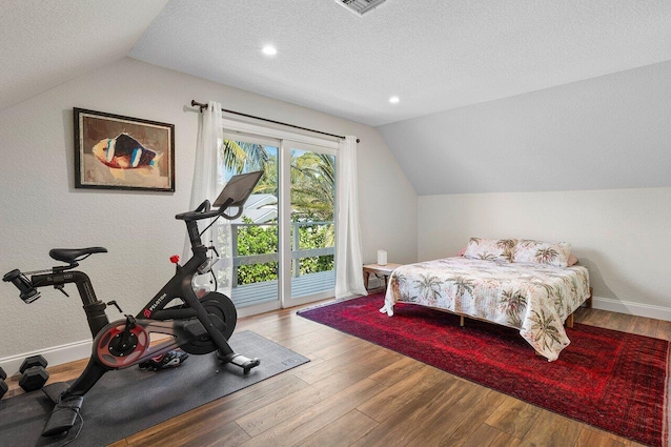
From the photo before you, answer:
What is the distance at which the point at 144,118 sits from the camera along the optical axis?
9.84 ft

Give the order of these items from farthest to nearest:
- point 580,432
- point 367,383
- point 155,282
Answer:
point 155,282 > point 367,383 > point 580,432

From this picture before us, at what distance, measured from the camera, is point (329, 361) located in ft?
8.75

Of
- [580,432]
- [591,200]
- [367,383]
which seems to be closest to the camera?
[580,432]

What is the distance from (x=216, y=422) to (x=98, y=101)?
2572 millimetres

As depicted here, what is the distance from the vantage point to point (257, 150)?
151 inches

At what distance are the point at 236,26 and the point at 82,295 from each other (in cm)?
202

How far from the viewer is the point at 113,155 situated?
2821 millimetres

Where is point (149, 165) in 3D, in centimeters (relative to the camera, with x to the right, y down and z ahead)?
(-162, -51, 301)

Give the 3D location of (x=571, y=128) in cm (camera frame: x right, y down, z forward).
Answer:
(260, -104, 379)

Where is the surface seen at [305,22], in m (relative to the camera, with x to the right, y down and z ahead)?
(-0.20, -1.37, 2.35)

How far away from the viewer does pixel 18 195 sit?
2455 millimetres

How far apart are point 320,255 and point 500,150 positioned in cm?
271

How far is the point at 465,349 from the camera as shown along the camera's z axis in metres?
2.88

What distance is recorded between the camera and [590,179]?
4.13 meters

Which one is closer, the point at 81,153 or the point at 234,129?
the point at 81,153

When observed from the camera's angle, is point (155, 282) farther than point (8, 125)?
Yes

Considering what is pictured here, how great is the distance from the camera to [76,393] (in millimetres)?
2016

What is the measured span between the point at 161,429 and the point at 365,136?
13.9ft

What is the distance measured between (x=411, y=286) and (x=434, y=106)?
219 centimetres

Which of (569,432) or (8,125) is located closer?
(569,432)

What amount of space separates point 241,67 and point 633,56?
130 inches

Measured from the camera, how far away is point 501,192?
4991 millimetres
